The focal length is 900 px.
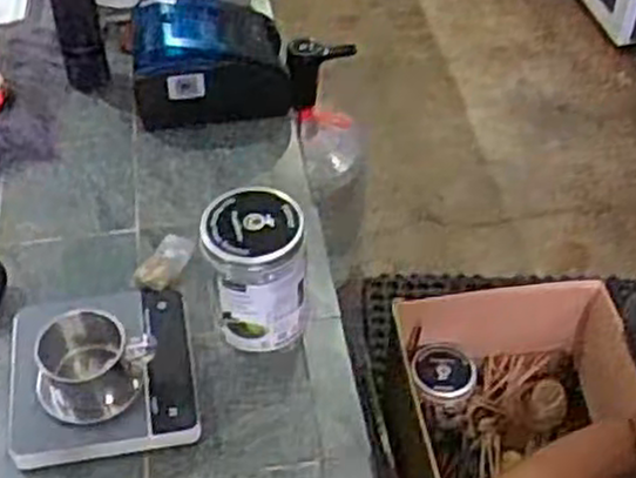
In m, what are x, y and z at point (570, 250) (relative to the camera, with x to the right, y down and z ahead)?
(0.650, 0.031, 2.378)

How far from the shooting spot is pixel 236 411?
0.797 m

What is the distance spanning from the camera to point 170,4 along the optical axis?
1.053 meters

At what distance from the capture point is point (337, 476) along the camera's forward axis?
0.754 m

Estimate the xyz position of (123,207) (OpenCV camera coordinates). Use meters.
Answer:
(-0.211, -0.035, 0.971)

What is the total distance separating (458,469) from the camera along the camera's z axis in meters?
1.310

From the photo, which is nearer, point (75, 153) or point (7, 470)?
point (7, 470)

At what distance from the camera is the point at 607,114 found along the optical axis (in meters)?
2.806

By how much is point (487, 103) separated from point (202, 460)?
89.06 inches

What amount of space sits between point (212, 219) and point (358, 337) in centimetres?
128.8

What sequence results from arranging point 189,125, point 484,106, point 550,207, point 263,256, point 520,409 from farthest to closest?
point 484,106 → point 550,207 → point 520,409 → point 189,125 → point 263,256

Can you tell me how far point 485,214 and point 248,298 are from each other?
1766 mm

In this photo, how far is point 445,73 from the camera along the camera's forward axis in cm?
289.9

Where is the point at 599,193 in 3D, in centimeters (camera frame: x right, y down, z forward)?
(76.4, -12.4, 252.9)

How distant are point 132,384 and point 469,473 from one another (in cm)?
69.0

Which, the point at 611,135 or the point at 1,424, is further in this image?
the point at 611,135

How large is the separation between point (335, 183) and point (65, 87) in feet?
3.061

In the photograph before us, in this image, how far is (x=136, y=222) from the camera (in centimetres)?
95.9

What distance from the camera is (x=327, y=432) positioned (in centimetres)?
78.5

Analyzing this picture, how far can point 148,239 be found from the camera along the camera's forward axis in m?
0.945

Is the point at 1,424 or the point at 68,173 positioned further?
the point at 68,173

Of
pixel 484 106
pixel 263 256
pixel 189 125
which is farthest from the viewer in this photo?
pixel 484 106

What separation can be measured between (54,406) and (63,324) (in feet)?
0.243
